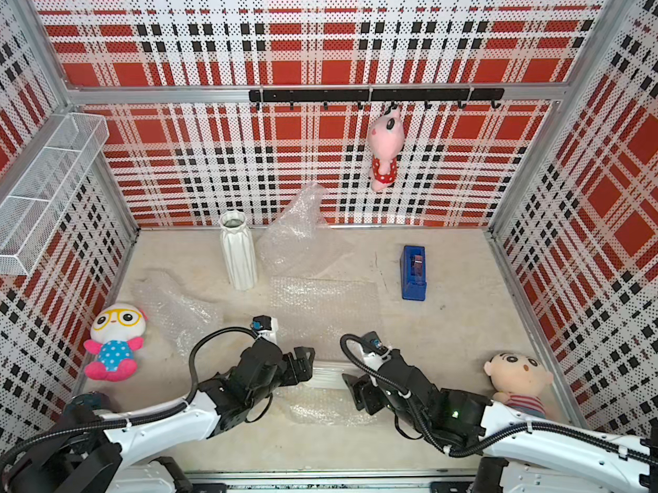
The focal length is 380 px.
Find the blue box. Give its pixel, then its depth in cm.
(414, 287), 102.5 cm
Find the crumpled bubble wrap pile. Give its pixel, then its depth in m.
(300, 242), 1.200 m
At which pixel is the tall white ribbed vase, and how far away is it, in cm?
(239, 251), 96.8 cm
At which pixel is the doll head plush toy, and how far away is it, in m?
(519, 382), 0.841 m
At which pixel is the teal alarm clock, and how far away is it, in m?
(96, 400), 0.805 m
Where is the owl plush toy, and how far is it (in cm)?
(118, 329), 92.7 cm
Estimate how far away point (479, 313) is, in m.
1.041
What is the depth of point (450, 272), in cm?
111.8
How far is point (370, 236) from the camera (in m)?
1.241
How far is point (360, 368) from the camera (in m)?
0.564
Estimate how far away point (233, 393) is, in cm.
64.7
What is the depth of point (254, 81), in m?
0.908
